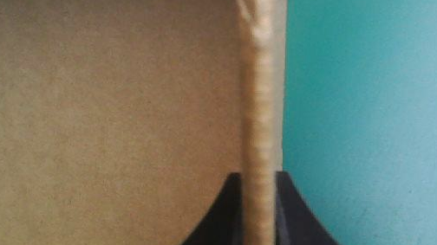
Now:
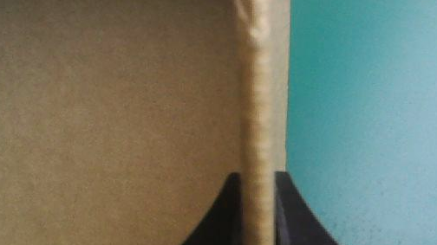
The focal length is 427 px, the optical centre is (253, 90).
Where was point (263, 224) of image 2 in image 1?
moved
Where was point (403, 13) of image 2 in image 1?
out of view
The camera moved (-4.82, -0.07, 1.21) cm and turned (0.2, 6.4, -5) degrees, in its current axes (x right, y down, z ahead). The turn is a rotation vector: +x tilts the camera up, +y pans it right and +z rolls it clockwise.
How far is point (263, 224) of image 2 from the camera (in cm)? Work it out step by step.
In image 1: it moved, so can't triangulate
Depth by eye: about 8.3 cm
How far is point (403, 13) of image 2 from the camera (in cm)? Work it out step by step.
In image 1: out of view, so can't triangulate
Depth by eye: about 46.3 cm
